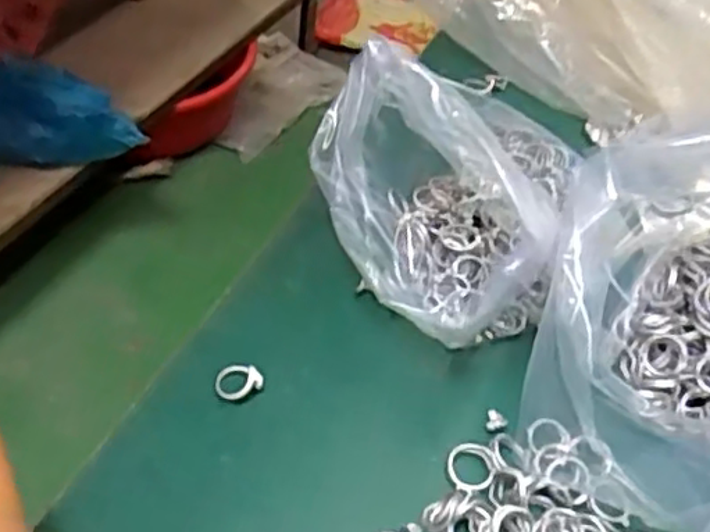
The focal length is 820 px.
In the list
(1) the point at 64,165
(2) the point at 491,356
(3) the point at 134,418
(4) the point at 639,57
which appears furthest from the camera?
(1) the point at 64,165

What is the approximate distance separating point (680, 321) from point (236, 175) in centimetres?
116.0

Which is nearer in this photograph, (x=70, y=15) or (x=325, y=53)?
(x=70, y=15)

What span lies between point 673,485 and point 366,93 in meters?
0.251

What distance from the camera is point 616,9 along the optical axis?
557 millimetres

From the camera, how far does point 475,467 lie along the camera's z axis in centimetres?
38.0

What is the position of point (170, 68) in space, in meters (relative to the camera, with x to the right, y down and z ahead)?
(-0.355, -0.378, 1.578)

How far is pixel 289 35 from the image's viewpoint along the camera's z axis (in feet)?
5.786

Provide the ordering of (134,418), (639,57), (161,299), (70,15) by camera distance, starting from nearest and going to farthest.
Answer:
(134,418) < (639,57) < (161,299) < (70,15)

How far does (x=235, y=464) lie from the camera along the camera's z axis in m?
0.367

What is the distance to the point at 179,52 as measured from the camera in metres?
1.578

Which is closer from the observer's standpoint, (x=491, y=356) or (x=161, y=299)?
(x=491, y=356)

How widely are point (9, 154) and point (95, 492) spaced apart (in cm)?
94.5

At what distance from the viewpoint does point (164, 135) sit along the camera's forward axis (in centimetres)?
138.2

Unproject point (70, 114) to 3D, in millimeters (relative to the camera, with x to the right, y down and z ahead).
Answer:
(-391, -208, 1127)

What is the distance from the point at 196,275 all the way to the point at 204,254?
45 millimetres

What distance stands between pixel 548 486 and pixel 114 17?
146.8 cm

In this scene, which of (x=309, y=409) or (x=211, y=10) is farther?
(x=211, y=10)

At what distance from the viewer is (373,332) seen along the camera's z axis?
1.431 feet

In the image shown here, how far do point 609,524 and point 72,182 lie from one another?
3.175ft

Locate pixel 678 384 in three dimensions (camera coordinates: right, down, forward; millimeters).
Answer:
(162, 59, 415)

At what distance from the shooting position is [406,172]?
0.502m

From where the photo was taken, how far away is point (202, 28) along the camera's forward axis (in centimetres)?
158.0
